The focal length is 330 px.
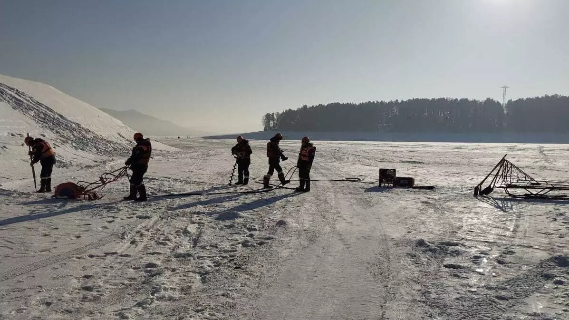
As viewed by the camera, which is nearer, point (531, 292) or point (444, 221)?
point (531, 292)

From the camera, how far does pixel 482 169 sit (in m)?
17.9

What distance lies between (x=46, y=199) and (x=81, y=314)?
646 cm

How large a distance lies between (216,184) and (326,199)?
4288mm

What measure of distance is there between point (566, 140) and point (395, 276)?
78921 millimetres

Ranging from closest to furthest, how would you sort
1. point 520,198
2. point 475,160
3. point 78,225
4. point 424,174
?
point 78,225 < point 520,198 < point 424,174 < point 475,160

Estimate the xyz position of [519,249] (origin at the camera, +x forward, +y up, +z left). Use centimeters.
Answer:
(516, -138, -360)

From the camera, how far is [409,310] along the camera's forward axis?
10.9 ft

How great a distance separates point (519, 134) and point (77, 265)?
90.4 metres

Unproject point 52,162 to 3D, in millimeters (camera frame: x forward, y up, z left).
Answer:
(9422, -71, 6685)

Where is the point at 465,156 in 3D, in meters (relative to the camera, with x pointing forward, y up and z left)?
(27.05, 0.30, -14.57)

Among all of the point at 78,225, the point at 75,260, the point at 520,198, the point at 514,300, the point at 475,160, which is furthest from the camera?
the point at 475,160

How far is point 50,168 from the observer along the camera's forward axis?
9.32m

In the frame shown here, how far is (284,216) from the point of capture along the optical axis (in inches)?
282

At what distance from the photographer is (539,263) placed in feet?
15.2

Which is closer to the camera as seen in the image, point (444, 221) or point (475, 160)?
point (444, 221)

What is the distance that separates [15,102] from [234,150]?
15.7m

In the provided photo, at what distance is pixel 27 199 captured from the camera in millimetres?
8043

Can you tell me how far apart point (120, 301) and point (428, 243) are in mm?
4518

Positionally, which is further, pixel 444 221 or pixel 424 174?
pixel 424 174

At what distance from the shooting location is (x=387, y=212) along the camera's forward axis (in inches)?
302

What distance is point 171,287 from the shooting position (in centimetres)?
369

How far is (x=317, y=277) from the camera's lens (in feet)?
13.5
